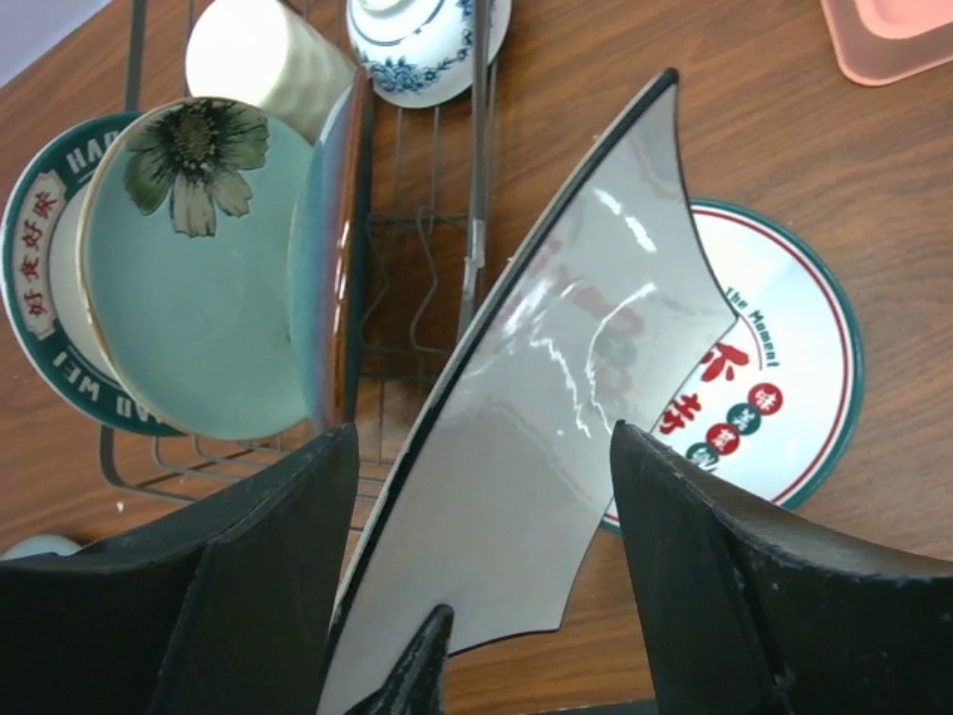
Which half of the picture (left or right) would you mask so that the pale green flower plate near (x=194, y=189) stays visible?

right

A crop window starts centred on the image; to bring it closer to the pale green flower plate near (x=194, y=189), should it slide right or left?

left

